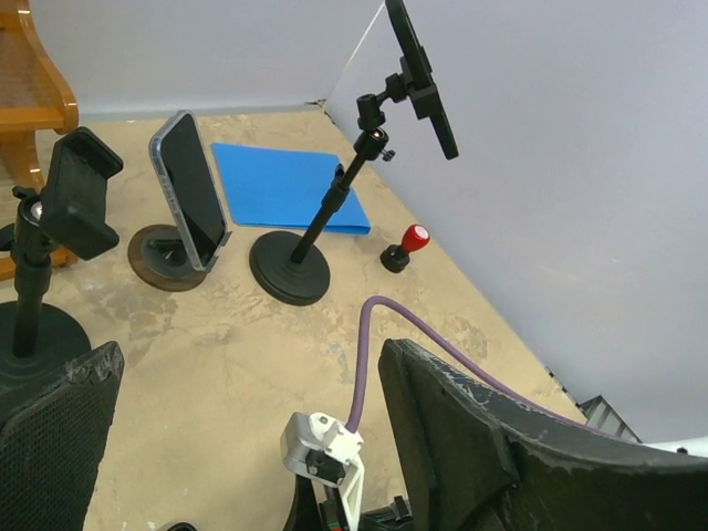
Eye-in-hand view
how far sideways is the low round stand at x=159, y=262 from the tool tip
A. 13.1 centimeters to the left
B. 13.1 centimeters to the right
A. 13.1 centimeters to the left

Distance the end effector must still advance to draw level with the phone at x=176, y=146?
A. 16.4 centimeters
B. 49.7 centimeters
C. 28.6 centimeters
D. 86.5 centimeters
C. 28.6 centimeters

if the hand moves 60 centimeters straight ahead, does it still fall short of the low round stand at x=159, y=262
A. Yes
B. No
B. No

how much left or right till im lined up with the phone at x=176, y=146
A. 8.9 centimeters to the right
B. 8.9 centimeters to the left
B. 8.9 centimeters to the left

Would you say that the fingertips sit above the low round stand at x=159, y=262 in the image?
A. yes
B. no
B. no

